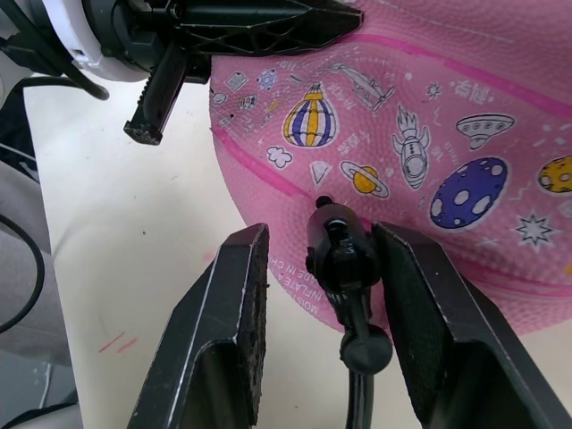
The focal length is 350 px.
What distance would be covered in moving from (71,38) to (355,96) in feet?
0.38

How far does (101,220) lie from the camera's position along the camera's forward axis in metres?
0.33

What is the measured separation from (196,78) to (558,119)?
14.8 cm

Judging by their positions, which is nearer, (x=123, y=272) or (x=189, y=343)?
(x=189, y=343)

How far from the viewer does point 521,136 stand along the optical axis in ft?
0.32

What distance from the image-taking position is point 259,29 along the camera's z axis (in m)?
0.14

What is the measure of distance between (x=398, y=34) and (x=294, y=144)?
0.05 m

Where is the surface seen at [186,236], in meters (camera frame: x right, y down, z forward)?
(-0.081, 0.019, 0.278)

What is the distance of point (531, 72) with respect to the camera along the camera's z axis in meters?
0.10

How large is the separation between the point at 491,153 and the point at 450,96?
2.5 centimetres

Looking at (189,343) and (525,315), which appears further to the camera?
(525,315)

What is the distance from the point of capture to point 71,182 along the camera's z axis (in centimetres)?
37.9

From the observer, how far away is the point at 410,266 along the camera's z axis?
73mm

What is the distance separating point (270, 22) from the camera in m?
0.13

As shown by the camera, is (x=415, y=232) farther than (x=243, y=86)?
No

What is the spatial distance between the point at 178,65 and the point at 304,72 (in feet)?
0.19

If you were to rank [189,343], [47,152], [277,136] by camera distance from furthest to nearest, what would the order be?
1. [47,152]
2. [277,136]
3. [189,343]

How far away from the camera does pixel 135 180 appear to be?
1.107ft

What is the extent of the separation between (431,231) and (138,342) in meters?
0.23

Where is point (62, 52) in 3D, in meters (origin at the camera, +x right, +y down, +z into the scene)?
(-0.101, -0.071, 0.153)

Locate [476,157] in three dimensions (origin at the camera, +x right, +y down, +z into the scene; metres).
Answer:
(0.057, -0.016, 0.104)

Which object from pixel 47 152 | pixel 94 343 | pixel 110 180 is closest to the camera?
pixel 94 343

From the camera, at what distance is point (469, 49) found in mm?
107
